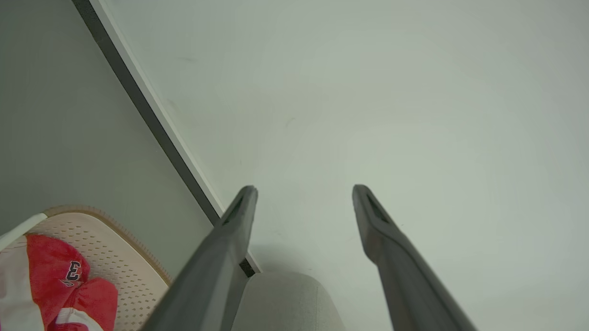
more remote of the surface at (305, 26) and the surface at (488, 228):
The surface at (488, 228).
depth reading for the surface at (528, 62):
45.5 cm.
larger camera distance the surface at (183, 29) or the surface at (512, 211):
The surface at (512, 211).
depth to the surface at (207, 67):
54.3 cm.
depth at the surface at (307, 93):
54.7 cm.
